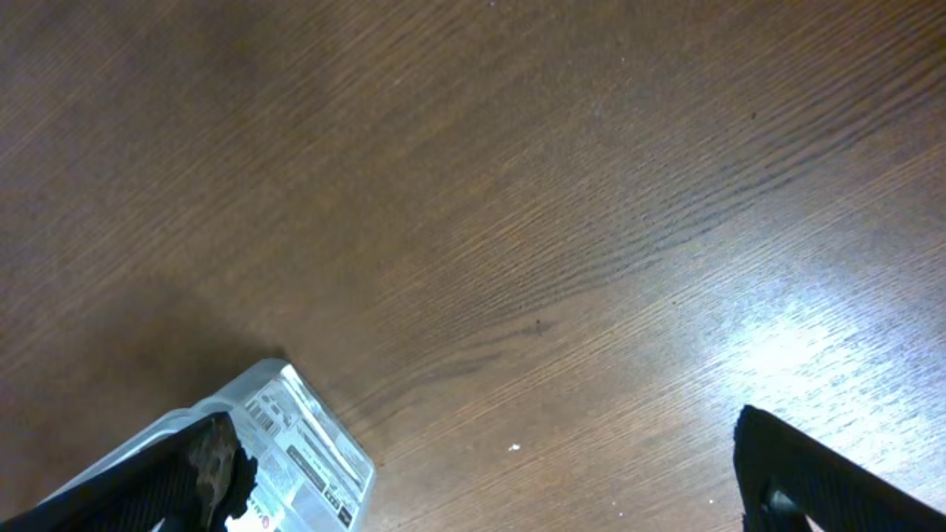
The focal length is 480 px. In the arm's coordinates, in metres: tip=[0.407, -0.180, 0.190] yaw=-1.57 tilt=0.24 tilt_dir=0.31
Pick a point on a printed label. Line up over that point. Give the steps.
Printed label: pixel (297, 445)
Going straight down, the gripper lands at: (495, 257)
Error right in the image ≈ -0.107 m
Error up in the image ≈ -0.099 m
Image right, in the arm's axes = (cos(yaw), sin(yaw)) = (cos(-1.57), sin(-1.57)) = (0.001, -1.000)
Image up, in the arm's axes = (-sin(yaw), cos(yaw)) = (1.000, 0.001)
Move = error right × image right + error up × image up = -0.107 × (0.001, -1.000) + (-0.099) × (1.000, 0.001) = (-0.099, 0.107) m
New position = tip + move = (0.407, -0.180) + (-0.099, 0.107) = (0.308, -0.073) m
Distance to move = √((-0.099)² + 0.107²) = 0.146 m
Lined up already (within 0.02 m)? 0.146 ≥ 0.02, so no
